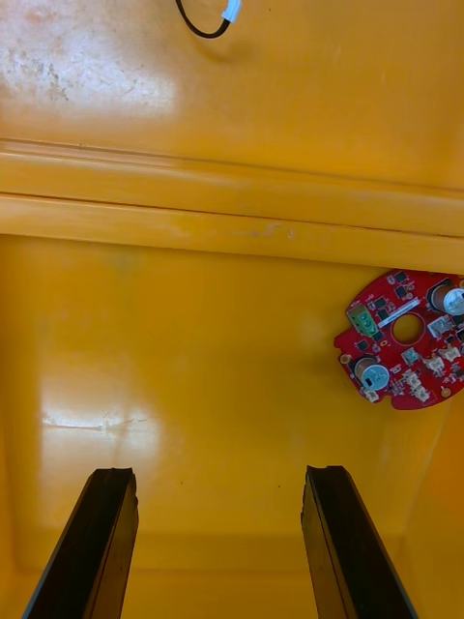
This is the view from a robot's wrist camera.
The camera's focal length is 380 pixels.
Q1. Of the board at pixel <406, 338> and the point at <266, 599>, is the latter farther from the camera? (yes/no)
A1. yes

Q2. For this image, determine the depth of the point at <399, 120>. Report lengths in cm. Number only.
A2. 20.1

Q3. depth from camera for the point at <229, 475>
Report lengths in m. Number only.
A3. 0.271

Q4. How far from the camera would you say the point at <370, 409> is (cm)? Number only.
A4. 25.8

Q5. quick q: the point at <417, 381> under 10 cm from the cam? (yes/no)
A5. no

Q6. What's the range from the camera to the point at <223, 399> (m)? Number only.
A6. 0.250

